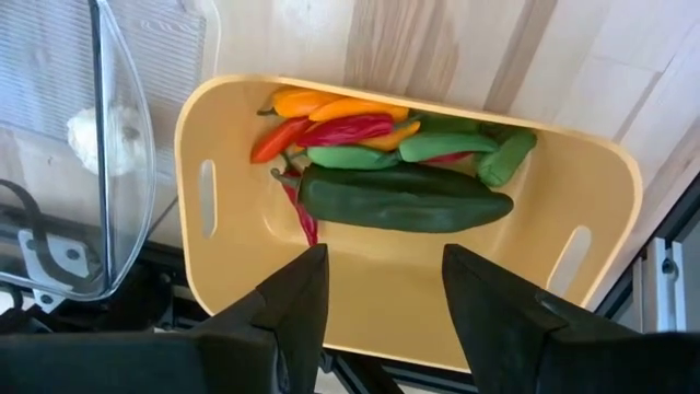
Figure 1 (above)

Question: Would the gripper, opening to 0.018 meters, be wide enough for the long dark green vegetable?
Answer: Nope.

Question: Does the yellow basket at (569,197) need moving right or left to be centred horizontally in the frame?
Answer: left

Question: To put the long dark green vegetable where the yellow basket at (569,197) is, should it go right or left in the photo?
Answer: right

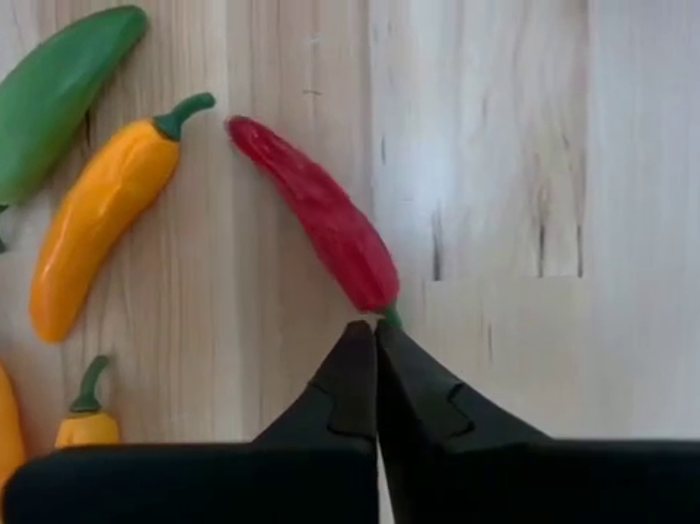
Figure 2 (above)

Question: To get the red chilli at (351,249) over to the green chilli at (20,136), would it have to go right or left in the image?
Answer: left

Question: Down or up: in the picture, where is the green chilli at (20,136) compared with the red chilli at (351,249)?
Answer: up

